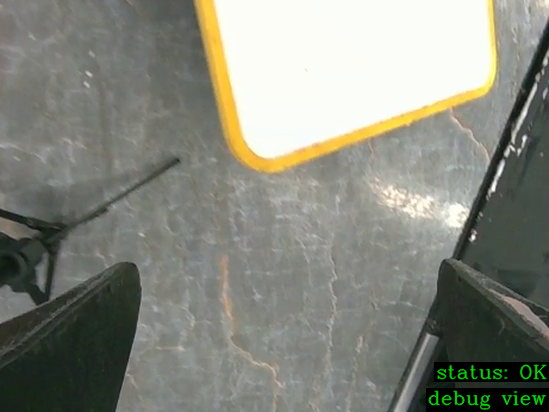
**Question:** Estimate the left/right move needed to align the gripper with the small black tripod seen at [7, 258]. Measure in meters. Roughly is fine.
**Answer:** Something like 0.18 meters left.

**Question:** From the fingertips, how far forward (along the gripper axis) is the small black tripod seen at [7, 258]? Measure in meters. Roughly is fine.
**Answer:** 0.10 meters.

